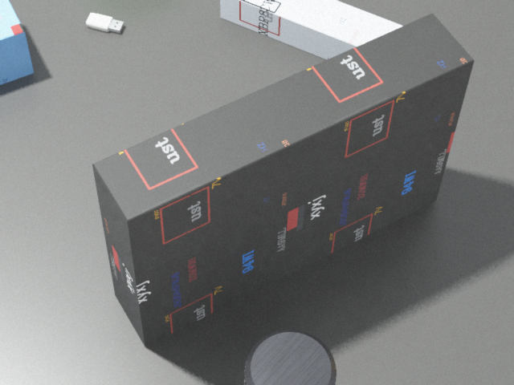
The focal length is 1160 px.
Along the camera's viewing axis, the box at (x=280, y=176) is 34.3 inches out.
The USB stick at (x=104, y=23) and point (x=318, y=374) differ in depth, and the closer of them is point (x=318, y=374).
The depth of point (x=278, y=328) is 38.7 inches.
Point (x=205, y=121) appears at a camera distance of 33.6 inches.
